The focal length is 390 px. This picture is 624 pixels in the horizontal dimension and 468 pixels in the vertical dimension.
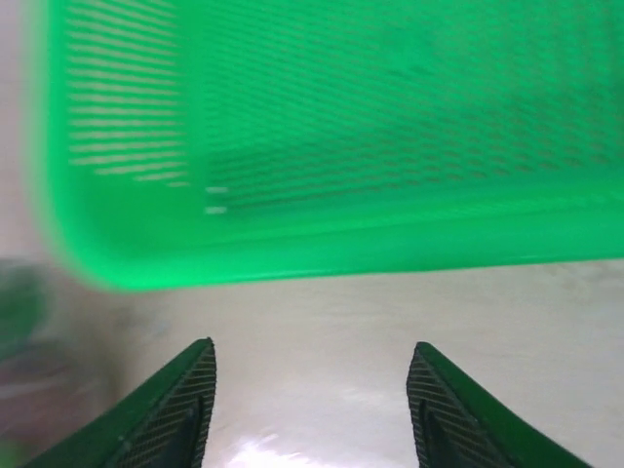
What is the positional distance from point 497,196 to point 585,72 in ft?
0.25

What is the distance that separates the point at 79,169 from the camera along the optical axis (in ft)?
0.67

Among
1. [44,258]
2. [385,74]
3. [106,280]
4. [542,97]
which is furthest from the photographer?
[44,258]

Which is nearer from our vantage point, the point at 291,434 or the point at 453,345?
the point at 453,345

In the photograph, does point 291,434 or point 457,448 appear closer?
point 457,448

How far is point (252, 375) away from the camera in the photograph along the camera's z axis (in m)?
0.25

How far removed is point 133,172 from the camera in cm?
23.3

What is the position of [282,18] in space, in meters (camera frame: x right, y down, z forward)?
(-0.019, -0.147, 0.263)

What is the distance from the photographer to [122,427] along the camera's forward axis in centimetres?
6.2

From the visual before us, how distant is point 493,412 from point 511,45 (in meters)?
0.22

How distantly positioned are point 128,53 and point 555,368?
304mm

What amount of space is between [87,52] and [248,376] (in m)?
0.22

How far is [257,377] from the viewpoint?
252 millimetres

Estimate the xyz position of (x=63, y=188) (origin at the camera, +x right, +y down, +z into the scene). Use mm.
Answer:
(-127, -22, 197)

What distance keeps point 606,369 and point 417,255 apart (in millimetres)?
138

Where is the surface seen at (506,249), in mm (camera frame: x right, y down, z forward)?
(65, 6, 127)

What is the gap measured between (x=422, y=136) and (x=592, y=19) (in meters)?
0.10

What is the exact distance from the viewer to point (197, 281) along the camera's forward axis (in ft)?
0.53

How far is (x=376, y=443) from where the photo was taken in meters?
0.22

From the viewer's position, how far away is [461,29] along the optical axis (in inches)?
8.77

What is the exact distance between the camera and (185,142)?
0.876 ft

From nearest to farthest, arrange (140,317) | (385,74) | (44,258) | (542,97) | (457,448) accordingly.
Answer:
(457,448)
(542,97)
(385,74)
(140,317)
(44,258)

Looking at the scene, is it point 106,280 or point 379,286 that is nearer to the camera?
point 106,280
